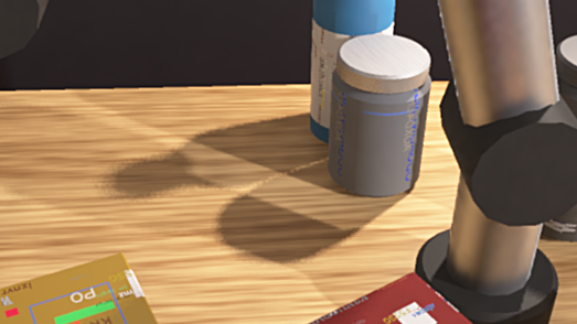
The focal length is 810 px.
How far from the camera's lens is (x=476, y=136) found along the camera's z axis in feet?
1.358

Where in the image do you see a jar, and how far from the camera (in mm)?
(378,115), 561 mm

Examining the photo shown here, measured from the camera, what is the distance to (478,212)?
0.449m

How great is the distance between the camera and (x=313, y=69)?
0.648m

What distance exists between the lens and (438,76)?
1.037 meters

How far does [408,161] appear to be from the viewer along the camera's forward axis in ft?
1.941

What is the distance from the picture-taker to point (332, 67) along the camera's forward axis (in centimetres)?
62.7

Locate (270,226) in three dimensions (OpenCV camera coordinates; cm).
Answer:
(-1.2, 4.6, 58.1)

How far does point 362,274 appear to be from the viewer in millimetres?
540

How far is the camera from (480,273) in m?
0.469
